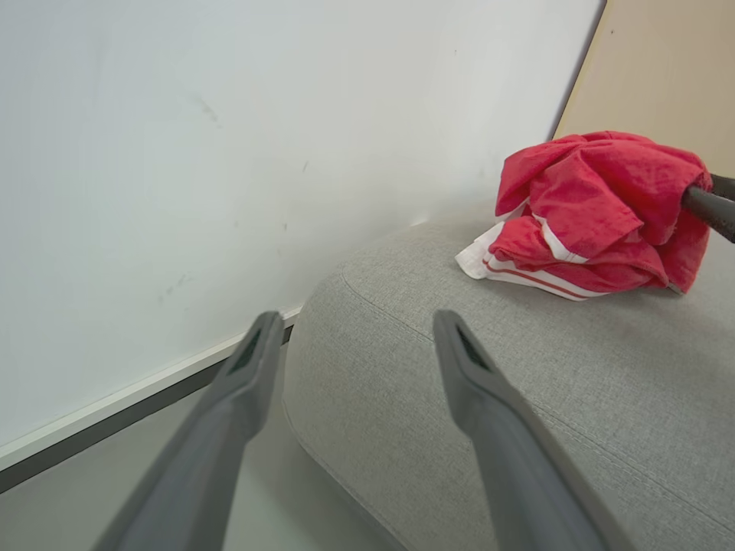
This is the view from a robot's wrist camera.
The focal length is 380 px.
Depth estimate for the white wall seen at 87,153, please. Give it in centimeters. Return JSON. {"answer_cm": 35.1}
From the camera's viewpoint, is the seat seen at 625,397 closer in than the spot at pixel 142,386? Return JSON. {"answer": true}
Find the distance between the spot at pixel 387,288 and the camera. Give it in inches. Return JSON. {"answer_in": 14.5}
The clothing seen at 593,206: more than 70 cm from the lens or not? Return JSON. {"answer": false}
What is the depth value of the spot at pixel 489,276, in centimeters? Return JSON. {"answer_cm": 37.3}
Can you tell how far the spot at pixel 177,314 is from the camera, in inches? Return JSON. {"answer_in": 20.3}
